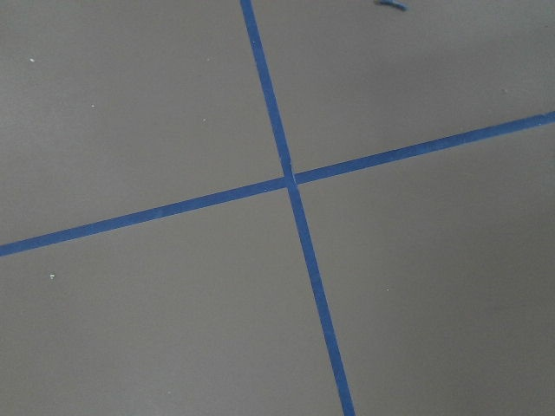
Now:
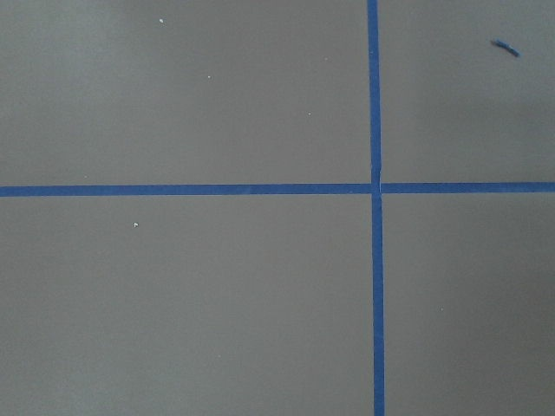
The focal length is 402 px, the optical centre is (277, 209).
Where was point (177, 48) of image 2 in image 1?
[54, 85]
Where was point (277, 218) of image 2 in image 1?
[195, 236]
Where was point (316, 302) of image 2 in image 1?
[257, 313]
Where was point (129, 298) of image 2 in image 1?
[62, 354]
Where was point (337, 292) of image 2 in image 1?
[276, 297]
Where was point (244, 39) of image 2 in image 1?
[120, 59]
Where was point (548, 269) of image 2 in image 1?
[488, 222]
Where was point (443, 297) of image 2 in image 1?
[386, 277]
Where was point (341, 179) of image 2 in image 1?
[252, 180]
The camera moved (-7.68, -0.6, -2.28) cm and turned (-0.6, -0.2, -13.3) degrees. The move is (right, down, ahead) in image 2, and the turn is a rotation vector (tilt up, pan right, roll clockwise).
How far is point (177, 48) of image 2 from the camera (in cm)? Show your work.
Same point in image 1: (54, 85)
Lens distortion: small
Without the rotation = (54, 85) rotated by (0.6, 0.2, 13.3) degrees = (90, 33)
Parallax in x = 90 - 177 = -87 px
Pixels from centre = 90 - 277 = -187 px
Depth = (focal length · move right - pixels from centre · move ahead) / parallax = (402 · (-7.68) - (-187) · (-2.28)) / (-87) = (-3087.36 - 426.36) / (-87) = -3513.72 / (-87) = 40.4 cm
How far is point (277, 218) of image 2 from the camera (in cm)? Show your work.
Same point in image 1: (195, 236)
Lens distortion: small
Without the rotation = (195, 236) rotated by (0.6, 0.2, 13.3) degrees = (193, 212)
Parallax in x = 193 - 277 = -84 px
Pixels from centre = 193 - 277 = -84 px
Depth = (focal length · move right - pixels from centre · move ahead) / parallax = (402 · (-7.68) - (-84) · (-2.28)) / (-84) = (-3087.36 - 191.52) / (-84) = -3278.88 / (-84) = 39.0 cm
